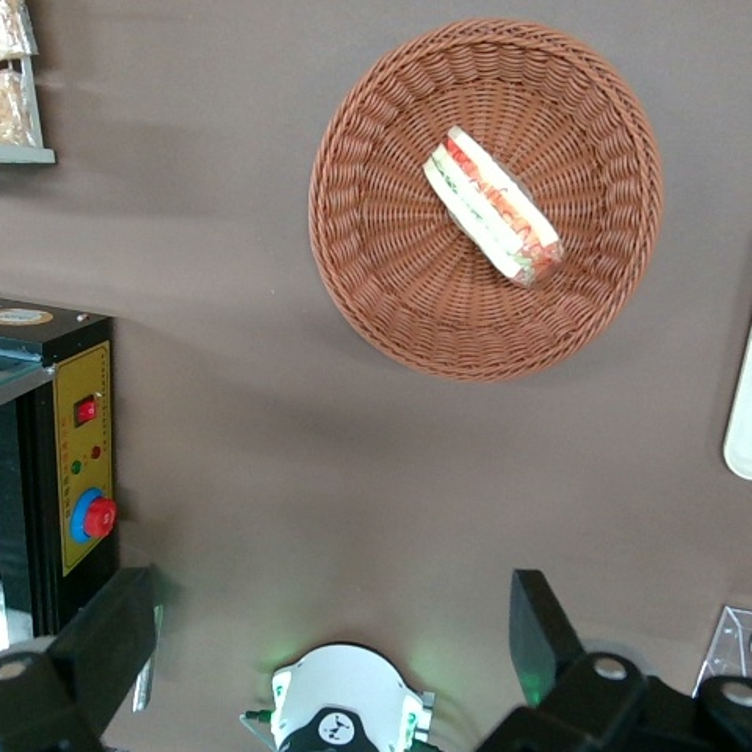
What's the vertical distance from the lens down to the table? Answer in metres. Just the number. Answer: 0.593
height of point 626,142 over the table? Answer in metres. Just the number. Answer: 0.048
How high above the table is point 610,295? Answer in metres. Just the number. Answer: 0.050
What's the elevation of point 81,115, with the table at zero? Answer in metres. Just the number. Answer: 0.000
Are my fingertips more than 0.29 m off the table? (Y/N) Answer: Y
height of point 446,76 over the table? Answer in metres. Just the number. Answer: 0.022
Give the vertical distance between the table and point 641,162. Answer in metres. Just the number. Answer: 0.059
